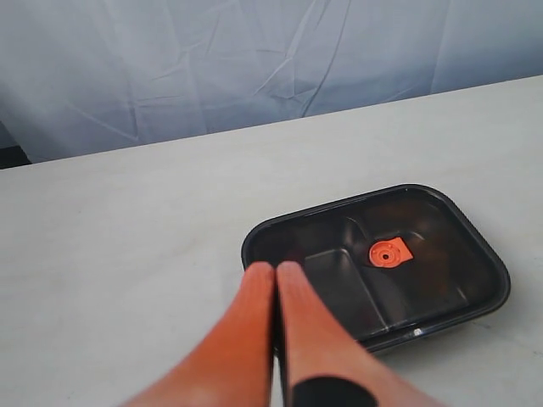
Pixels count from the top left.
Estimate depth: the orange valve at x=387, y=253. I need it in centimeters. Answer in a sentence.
From the lens, the orange valve at x=387, y=253 is about 40.2 centimeters away.
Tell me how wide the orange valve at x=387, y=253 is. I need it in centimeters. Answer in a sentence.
The real-world width of the orange valve at x=387, y=253 is close to 2.6 centimeters.
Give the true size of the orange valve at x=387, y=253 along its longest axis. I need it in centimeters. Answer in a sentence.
The longest side of the orange valve at x=387, y=253 is approximately 3.7 centimeters.
